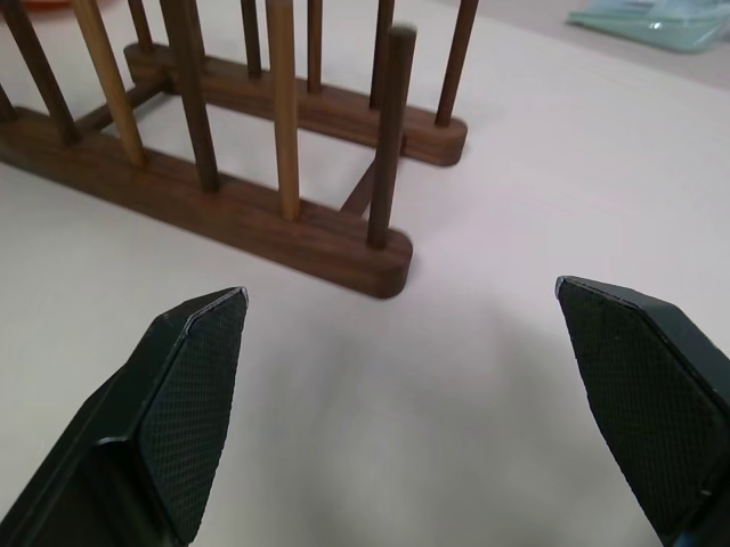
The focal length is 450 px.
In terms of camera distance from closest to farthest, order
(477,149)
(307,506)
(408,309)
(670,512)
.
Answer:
(670,512) → (307,506) → (408,309) → (477,149)

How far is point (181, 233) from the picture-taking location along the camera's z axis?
0.604 ft

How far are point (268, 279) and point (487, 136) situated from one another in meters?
0.150

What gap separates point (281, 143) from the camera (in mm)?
151

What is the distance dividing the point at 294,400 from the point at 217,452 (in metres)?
0.055

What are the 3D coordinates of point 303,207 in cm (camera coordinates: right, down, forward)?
(-2.2, -2.6, 17.8)

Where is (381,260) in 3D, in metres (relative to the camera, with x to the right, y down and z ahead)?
(0.008, -0.005, 0.162)

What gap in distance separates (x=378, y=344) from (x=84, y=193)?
0.487ft

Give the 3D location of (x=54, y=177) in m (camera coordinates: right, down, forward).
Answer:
(-0.138, -0.043, 0.200)

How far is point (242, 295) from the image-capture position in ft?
0.329

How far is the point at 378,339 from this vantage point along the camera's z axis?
0.152 metres

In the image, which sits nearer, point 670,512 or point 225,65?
point 670,512

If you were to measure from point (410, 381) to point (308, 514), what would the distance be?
4.9 cm

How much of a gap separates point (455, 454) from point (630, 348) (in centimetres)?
6.7

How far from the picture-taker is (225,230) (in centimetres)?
17.7

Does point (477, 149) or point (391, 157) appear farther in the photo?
point (477, 149)

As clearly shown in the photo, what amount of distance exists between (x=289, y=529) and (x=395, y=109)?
0.386 feet

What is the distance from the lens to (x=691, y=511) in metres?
0.062

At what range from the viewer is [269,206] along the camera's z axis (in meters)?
0.178

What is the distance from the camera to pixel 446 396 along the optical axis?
0.139m

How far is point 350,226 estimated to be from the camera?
0.173 metres

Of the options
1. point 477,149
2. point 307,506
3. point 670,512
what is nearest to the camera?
point 670,512
